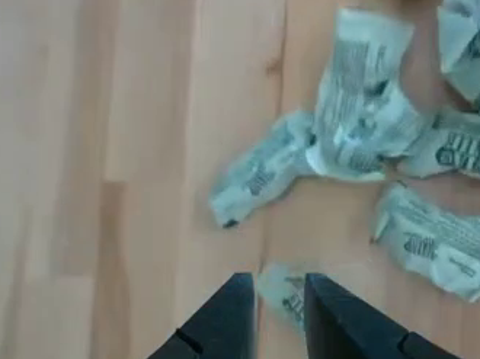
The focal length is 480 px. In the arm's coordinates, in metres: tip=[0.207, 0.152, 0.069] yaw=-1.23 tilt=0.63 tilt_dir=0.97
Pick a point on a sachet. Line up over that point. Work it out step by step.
Sachet: pixel (285, 294)
Going straight down, the gripper lands at: (354, 294)
Offset right in the picture ≈ -0.027 m
Offset up in the picture ≈ 0.000 m
Picture right, in the arm's axes = (cos(yaw), sin(yaw)) = (cos(-1.23), sin(-1.23)) = (0.334, -0.942)
Picture up, in the arm's axes = (-sin(yaw), cos(yaw)) = (0.942, 0.334)
Move = offset right × picture right + offset up × picture up = -0.027 × (0.334, -0.942) + 0.000 × (0.942, 0.334) = (-0.009, 0.025) m
Target = tip + move = (0.207, 0.152) + (-0.009, 0.025) = (0.198, 0.177) m
Distance to move = √((-0.009)² + 0.025²) = 0.027 m
Lined up to begin with (within 0.02 m)? 0.027 ≥ 0.02, so no
